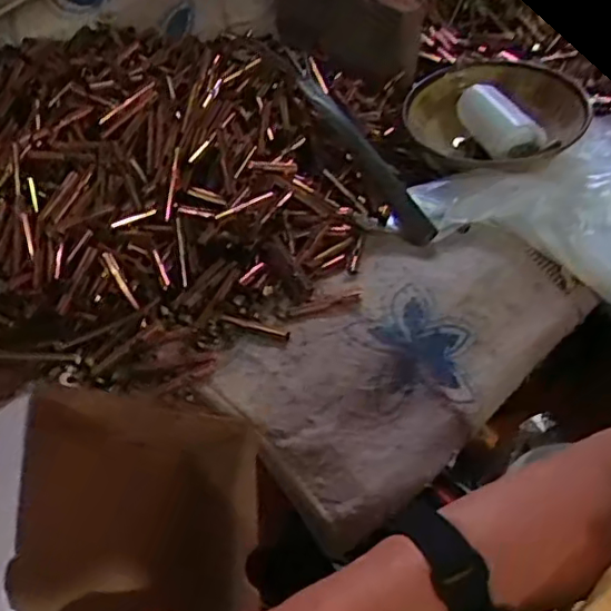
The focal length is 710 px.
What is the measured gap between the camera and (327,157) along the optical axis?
72.6cm

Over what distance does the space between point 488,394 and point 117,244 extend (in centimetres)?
35.4

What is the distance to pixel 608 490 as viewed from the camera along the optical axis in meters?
0.360

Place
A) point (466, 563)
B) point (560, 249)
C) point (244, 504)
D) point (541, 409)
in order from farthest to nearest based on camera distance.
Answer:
point (541, 409) → point (560, 249) → point (244, 504) → point (466, 563)

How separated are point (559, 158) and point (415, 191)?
0.514ft

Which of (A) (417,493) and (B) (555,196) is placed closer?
(A) (417,493)

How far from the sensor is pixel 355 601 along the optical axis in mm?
340

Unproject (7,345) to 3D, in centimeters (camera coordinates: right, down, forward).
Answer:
(-25.3, 3.4, 60.5)

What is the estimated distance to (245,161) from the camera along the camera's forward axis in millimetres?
659

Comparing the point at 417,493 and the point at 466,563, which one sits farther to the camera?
the point at 417,493

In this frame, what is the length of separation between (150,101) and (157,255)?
6.13 inches

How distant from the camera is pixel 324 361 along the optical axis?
588 millimetres

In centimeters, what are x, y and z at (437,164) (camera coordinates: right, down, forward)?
(14.4, -15.3, 77.2)

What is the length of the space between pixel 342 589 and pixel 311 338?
27.9cm

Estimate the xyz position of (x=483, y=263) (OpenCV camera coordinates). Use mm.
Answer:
(172, -41, 684)

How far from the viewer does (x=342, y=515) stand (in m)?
0.528

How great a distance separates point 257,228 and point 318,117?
0.155 m

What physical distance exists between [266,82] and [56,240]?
0.282 m

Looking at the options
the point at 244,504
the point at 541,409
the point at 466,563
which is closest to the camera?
the point at 466,563

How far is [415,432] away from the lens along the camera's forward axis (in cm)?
57.5

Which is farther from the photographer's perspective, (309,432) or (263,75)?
(263,75)

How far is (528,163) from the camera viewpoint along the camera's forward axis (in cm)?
72.3

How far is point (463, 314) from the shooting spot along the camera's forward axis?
64.7cm
